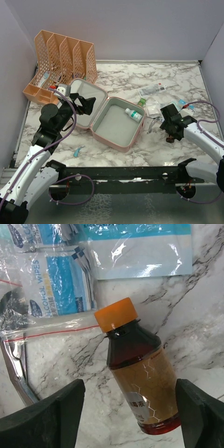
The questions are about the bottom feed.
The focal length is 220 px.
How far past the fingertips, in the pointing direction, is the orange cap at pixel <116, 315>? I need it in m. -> 0.030 m
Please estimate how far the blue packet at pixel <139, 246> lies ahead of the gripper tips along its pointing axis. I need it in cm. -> 8.0 cm
